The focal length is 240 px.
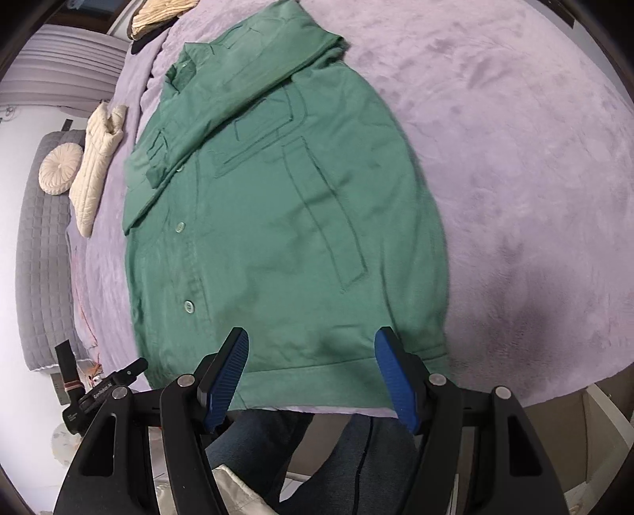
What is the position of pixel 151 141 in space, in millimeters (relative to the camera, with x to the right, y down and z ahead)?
(-331, -270, 374)

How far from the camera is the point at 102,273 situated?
1.750 ft

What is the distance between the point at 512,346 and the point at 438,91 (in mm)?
189

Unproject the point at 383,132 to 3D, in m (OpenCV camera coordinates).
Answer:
(0.054, -0.102, 0.152)

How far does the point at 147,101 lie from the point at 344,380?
77.3cm

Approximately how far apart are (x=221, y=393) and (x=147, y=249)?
380 mm

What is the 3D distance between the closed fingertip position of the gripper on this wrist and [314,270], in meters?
0.069

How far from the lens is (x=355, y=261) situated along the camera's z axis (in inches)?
6.63

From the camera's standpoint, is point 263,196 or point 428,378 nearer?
point 428,378

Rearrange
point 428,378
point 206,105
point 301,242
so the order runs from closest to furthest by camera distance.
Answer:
point 428,378 → point 301,242 → point 206,105

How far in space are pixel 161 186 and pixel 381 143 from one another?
1.165 feet

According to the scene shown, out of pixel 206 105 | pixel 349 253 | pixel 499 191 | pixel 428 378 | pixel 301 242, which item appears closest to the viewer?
pixel 428 378

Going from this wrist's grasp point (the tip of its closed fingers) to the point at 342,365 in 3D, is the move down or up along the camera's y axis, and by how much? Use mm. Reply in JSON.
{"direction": "down", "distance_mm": 33}

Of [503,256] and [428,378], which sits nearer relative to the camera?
[428,378]

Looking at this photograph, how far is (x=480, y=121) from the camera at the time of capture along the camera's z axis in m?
0.114

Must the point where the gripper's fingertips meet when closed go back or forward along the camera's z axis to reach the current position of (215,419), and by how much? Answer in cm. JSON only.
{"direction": "back", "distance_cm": 6.2}

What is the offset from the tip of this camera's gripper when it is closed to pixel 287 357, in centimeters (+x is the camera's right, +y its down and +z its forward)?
(-2.1, 3.6, 6.8)

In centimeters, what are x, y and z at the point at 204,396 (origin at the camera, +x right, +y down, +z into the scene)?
(-3.5, 4.1, 6.8)

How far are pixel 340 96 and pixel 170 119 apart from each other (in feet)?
1.180

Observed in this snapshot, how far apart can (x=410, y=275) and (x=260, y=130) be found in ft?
0.708

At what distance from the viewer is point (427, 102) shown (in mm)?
135

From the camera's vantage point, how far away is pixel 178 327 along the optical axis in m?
0.285

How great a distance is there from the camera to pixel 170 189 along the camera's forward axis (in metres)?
0.327

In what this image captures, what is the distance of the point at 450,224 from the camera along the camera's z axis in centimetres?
13.7

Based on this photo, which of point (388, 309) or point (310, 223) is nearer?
point (388, 309)

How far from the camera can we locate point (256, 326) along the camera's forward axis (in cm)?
21.4

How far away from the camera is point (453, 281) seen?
0.137 meters
